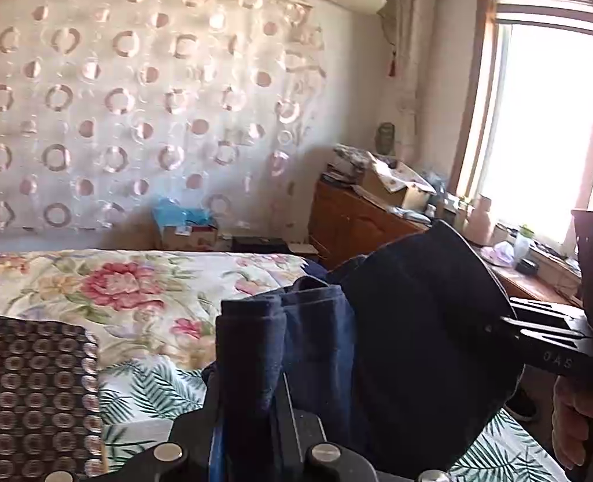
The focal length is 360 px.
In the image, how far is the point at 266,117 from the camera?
6.489 ft

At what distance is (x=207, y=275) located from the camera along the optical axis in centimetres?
120.5

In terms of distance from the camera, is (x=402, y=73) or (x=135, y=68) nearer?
(x=135, y=68)

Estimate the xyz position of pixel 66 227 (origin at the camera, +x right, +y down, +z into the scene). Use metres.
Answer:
(-1.203, -0.116, 1.630)

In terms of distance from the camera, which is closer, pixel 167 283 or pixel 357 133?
pixel 167 283

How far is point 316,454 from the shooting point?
68 mm

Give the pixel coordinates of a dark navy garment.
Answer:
(424, 349)

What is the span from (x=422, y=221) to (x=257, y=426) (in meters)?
1.751

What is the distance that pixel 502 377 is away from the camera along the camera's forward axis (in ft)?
0.736

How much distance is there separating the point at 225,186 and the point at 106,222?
69.5 centimetres

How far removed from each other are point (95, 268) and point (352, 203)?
55.31 inches

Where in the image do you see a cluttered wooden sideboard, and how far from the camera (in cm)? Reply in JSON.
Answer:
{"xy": [367, 221], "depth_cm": 192.9}

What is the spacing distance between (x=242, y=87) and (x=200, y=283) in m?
1.229

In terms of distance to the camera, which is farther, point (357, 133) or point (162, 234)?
point (357, 133)

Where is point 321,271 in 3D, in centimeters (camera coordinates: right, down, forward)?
(10.8, 12.5, 151.3)

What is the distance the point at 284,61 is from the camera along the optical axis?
6.259 ft

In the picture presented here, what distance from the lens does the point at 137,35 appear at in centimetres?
149.1

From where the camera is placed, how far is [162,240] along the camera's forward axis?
1713mm

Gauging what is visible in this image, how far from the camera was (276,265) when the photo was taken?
1.431 metres
